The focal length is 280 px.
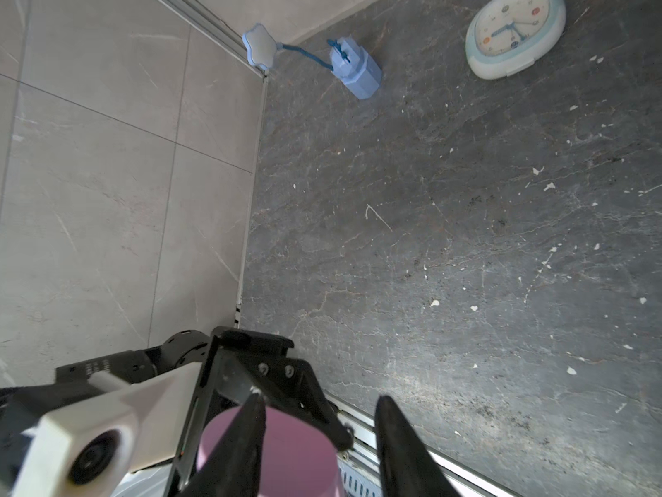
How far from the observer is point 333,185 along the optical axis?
56.3 centimetres

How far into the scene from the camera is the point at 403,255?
46.0cm

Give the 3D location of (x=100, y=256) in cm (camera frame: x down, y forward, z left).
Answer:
(1.6, 54.7, 46.9)

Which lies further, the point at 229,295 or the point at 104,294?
the point at 229,295

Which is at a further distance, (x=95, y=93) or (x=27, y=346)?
(x=95, y=93)

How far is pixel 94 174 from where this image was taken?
0.529 metres

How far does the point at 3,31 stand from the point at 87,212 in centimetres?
28.5

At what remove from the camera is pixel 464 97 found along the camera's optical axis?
425 mm

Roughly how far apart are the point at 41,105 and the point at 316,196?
19.90 inches

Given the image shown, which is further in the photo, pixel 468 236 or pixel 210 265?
pixel 210 265

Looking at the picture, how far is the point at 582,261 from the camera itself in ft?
1.081

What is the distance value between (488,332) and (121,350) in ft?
2.316

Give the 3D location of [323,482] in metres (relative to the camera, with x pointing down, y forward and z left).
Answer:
(0.080, 0.101, 0.003)

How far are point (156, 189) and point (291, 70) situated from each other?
416mm

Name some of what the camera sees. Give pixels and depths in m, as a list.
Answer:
- lid (297,447): 0.110 m

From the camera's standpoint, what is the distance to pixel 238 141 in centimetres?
77.1

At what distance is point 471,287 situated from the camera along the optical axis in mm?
395

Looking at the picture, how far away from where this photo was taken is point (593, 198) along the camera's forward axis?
12.95 inches
